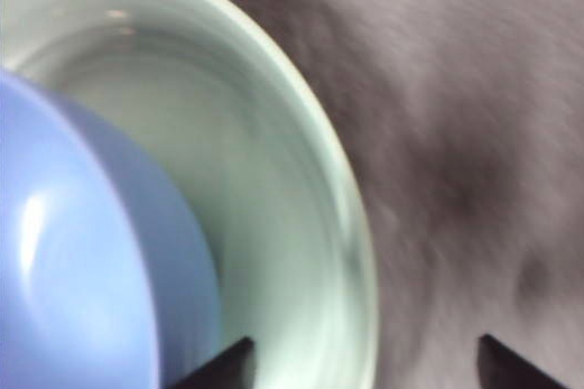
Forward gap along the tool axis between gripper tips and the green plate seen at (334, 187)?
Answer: Approx. 3.6cm.
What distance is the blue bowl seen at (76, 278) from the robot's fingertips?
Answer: Approx. 11.1cm.
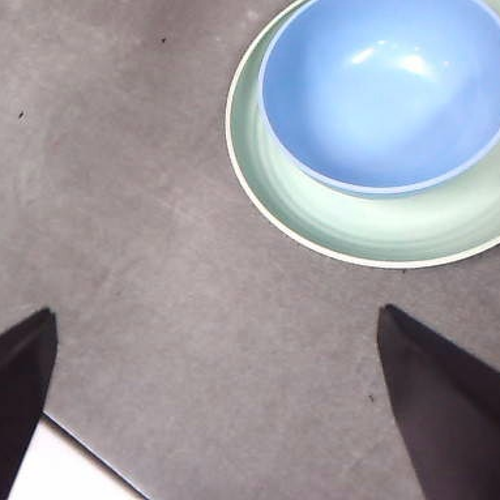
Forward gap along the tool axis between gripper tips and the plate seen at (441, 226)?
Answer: Approx. 19.9cm.
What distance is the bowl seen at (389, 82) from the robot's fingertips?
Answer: Approx. 29.6cm.
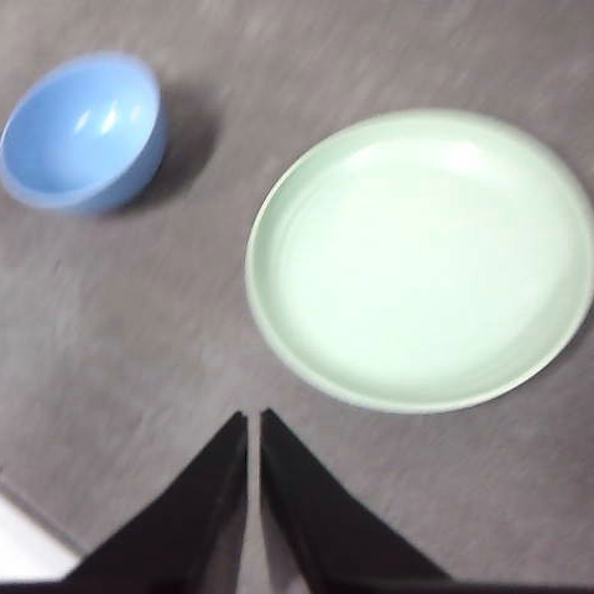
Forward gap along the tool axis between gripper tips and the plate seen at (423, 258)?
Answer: Approx. 23.3cm.
